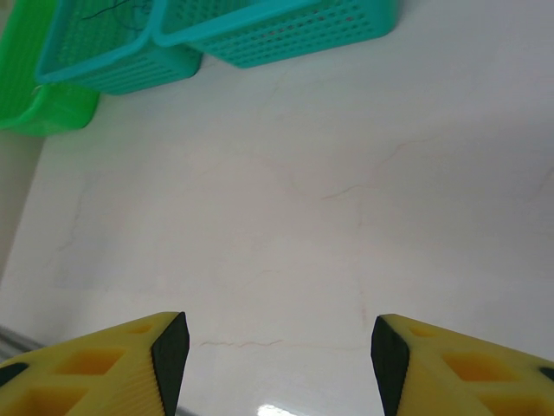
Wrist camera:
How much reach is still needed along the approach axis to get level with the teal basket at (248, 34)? 29.9 cm
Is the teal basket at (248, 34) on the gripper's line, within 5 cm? nope
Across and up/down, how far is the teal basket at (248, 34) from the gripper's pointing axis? left: 3.0 cm and up: 7.5 cm
